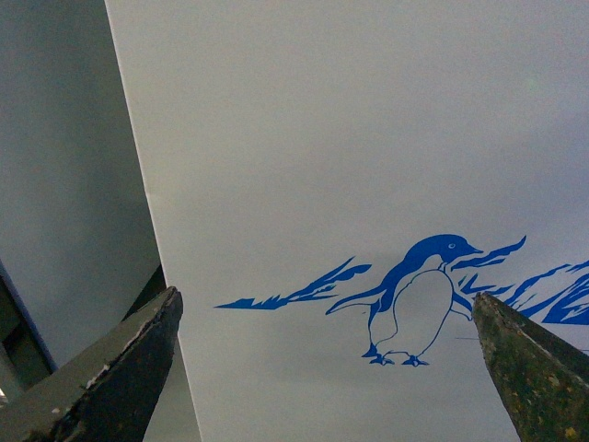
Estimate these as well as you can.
[request] Estimate how far from the lens the surface at x=352, y=411 is. Report lengths in cm. A rough figure will do.
[reply] ~32 cm
[request] whats closer to the camera the surface at x=390, y=19 or the surface at x=93, y=348
[reply] the surface at x=93, y=348
[request] closest to cam between the surface at x=109, y=339 and the surface at x=285, y=308?
[reply] the surface at x=109, y=339
[request] please estimate depth for the surface at x=306, y=87
Report lengths in cm. A rough figure will do.
[reply] ~19 cm
[request] What is the Euclidean distance between the surface at x=285, y=308 and the surface at x=306, y=87 (cm)? A rough figure will do.
[reply] ~15 cm
[request] Say whether the surface at x=146, y=33 is located less than 25 cm from the camera that shot this.
[reply] yes
[request] So how far is the surface at x=352, y=411 from the surface at x=146, y=33 (cm)? A rough figure will do.
[reply] ~32 cm
